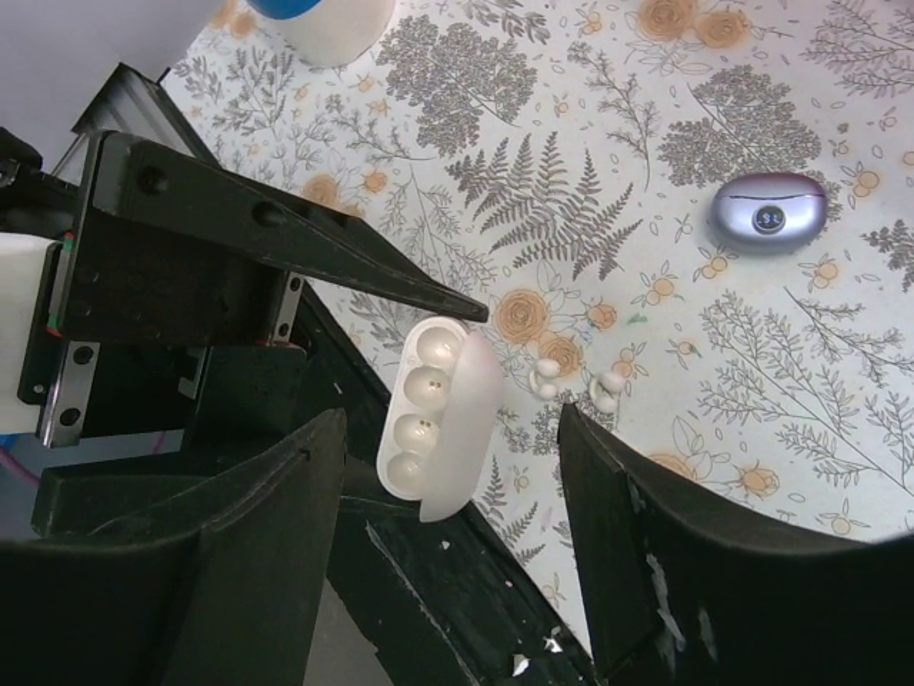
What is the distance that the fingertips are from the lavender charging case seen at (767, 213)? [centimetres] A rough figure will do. 28 cm
